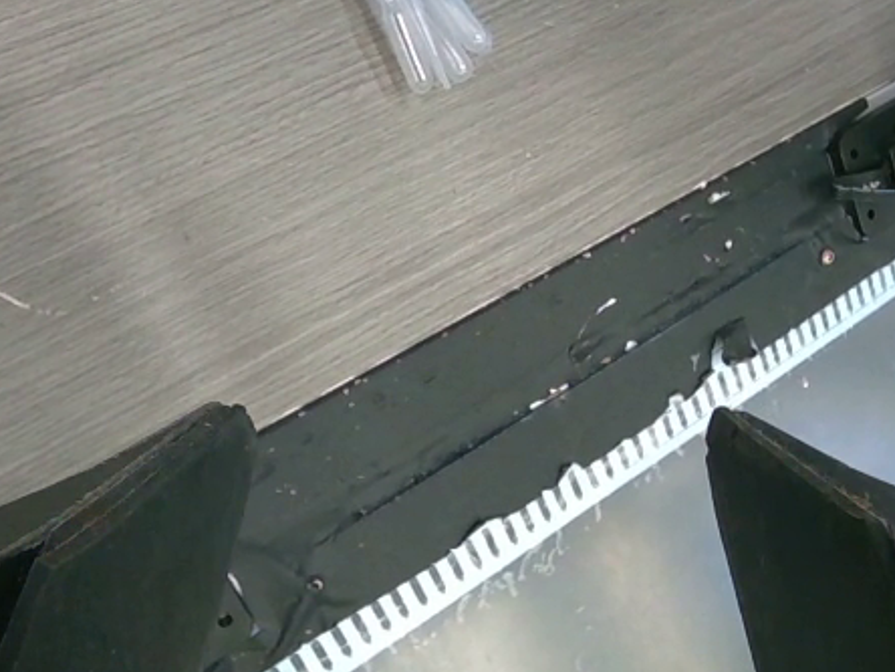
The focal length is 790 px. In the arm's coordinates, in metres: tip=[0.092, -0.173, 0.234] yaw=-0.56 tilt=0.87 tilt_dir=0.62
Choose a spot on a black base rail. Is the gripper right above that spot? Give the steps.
Black base rail: at (615, 344)
Where the gripper would land: (274, 325)
Gap right in the picture ≈ 0.180 m
Gap up in the picture ≈ -0.017 m
Picture right, in the arm's axes = (cos(yaw), sin(yaw)) = (cos(-0.56), sin(-0.56)) = (0.847, -0.531)
Picture up, in the arm's axes = (-sin(yaw), cos(yaw)) = (0.531, 0.847)
Move = gap right × picture right + gap up × picture up = 0.180 × (0.847, -0.531) + (-0.017) × (0.531, 0.847) = (0.143, -0.110) m
New position = tip + move = (0.092, -0.173) + (0.143, -0.110) = (0.235, -0.283) m
Distance to move = √(0.143² + (-0.110)²) = 0.180 m
Lined up (within 0.02 m)? 0.180 ≥ 0.02, so no
